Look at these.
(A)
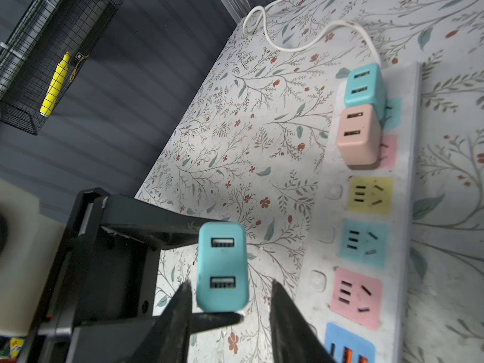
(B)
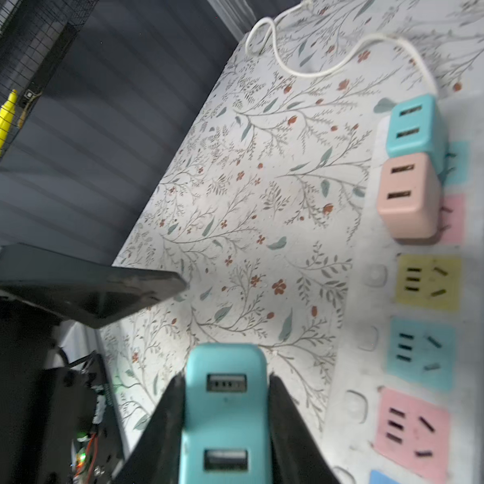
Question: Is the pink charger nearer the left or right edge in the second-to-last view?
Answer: right

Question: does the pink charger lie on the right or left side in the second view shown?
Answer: right

